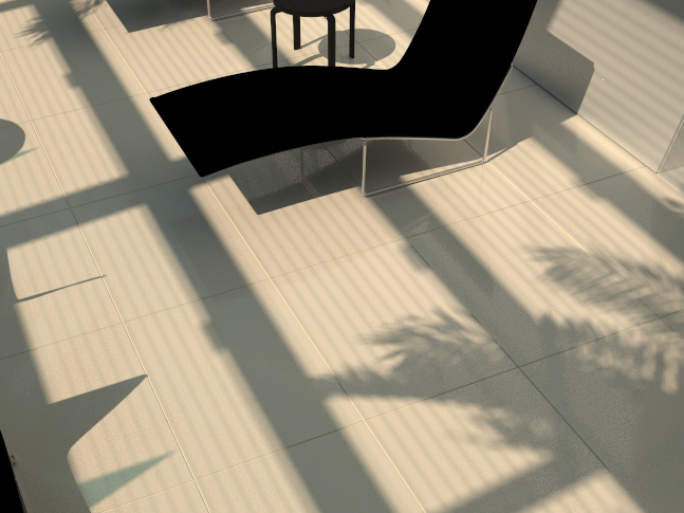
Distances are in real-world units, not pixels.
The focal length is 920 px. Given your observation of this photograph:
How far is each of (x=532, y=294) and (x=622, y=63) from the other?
1.85 meters

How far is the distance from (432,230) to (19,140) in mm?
2820

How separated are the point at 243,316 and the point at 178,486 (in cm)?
112

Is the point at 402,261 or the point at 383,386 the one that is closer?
the point at 383,386

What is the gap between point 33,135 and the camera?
615cm

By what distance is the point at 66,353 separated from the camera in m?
4.50

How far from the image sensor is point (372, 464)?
3.96m

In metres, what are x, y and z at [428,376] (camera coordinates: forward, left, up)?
(4.40, -0.41, -0.57)

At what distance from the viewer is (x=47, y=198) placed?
18.3 feet

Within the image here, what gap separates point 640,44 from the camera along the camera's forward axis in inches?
229

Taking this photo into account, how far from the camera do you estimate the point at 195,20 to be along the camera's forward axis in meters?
7.49

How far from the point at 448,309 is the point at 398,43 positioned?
9.75ft

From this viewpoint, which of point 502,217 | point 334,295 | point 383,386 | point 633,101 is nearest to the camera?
point 383,386

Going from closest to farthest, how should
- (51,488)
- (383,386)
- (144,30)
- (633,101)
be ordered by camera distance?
(51,488), (383,386), (633,101), (144,30)

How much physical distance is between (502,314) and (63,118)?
3.35 meters

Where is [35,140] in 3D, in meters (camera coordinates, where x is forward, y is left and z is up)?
(6.11, 2.02, 0.76)

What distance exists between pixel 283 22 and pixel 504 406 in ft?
13.8

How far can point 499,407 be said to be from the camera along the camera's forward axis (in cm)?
424

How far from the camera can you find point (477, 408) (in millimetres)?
4234

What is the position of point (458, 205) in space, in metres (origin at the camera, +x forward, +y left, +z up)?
(5.50, -0.67, 0.28)

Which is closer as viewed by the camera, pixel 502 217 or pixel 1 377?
pixel 1 377

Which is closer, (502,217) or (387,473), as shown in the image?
(387,473)

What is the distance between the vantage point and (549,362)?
4476mm
